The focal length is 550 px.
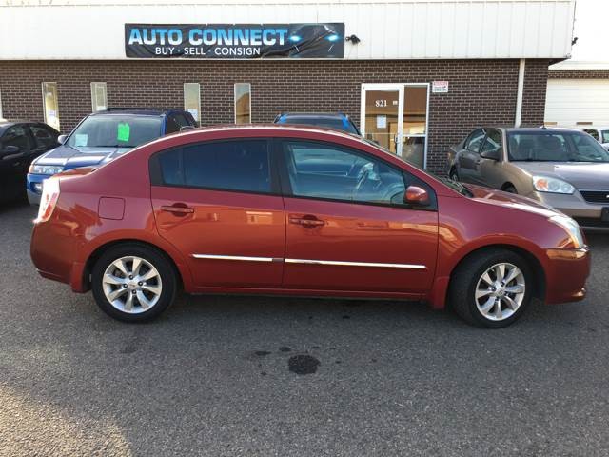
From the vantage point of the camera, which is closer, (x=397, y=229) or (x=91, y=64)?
(x=397, y=229)

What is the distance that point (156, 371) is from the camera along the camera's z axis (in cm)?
363

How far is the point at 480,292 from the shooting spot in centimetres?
427

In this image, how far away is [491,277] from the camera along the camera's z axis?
170 inches

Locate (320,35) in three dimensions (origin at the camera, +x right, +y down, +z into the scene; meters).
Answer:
(0.35, -4.28, 12.27)

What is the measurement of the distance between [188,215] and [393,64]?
971 centimetres

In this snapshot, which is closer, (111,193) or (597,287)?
(111,193)

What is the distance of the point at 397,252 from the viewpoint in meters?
4.16

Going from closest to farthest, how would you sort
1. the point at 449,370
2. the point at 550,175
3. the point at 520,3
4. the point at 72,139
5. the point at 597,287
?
the point at 449,370 < the point at 597,287 < the point at 550,175 < the point at 72,139 < the point at 520,3

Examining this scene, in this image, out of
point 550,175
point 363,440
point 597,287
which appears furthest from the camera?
point 550,175

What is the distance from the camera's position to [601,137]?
15.2m

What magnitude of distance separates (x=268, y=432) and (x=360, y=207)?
6.07 feet

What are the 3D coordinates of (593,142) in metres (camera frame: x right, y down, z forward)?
(4.30, -1.28, 8.22)

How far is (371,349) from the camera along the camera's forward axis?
3979 millimetres

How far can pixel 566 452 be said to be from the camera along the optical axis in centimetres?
279

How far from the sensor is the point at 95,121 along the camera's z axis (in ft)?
28.1

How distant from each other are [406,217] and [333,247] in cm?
59

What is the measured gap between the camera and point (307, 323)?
4.46 metres

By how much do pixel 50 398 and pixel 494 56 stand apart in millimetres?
11638

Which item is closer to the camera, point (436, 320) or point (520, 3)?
point (436, 320)

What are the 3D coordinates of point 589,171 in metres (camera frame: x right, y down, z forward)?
(3.67, -0.73, 7.11)

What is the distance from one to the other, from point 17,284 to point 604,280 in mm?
5915

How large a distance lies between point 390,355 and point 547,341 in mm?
1258
